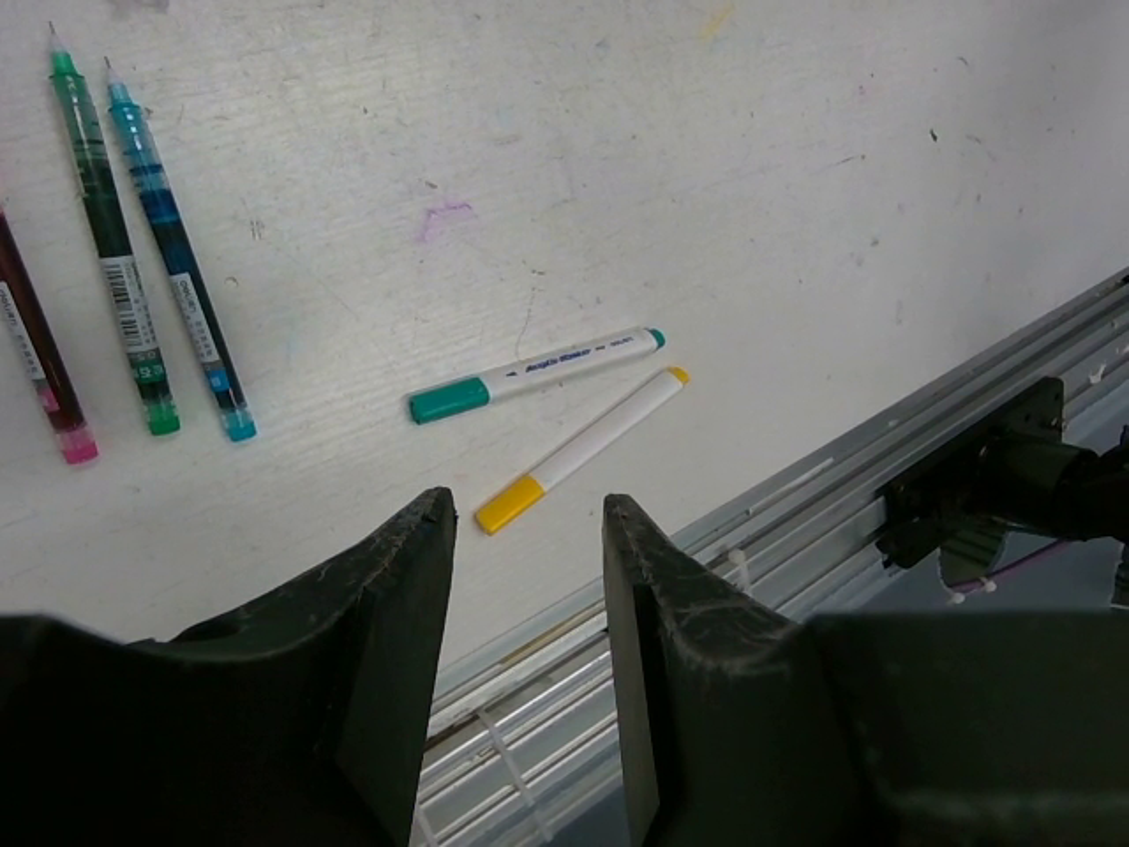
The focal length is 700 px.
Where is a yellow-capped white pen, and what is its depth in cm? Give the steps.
Location: (591, 443)
Edges: (480, 526), (683, 370)
Size in the image = √((683 − 480)² + (526 − 370)²) = 256 px
Actual size ≈ 12.2 cm
Depth = focal length × actual size ÷ size in the image = 700 × 12.2 ÷ 256 = 33.4 cm
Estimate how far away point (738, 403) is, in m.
0.370
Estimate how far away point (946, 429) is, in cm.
48.0
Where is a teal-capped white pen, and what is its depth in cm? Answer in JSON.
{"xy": [538, 371], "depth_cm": 29.6}
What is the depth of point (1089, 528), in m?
0.419
